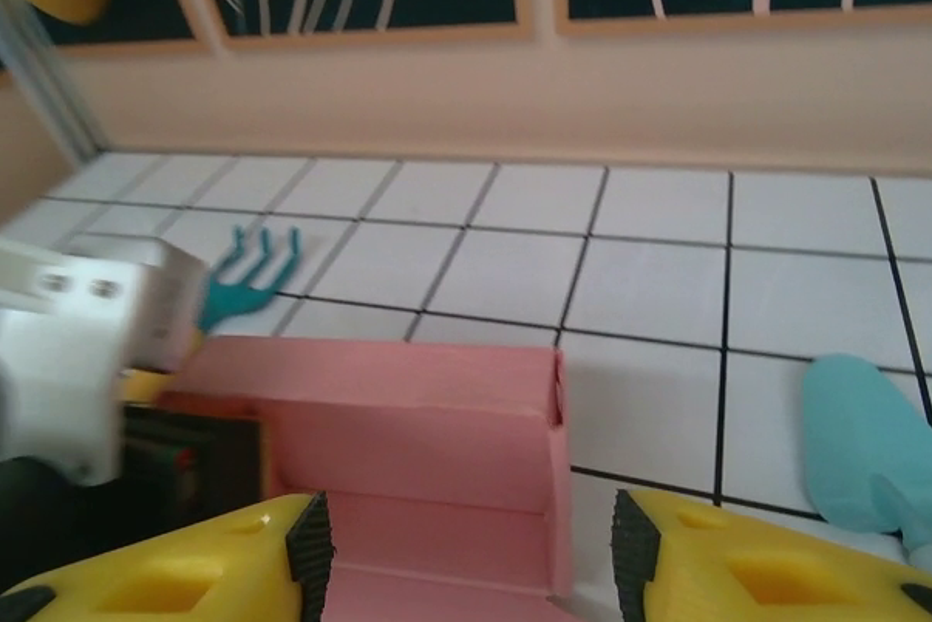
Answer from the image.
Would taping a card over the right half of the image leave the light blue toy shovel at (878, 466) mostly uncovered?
no

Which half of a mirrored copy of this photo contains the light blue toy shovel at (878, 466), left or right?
left

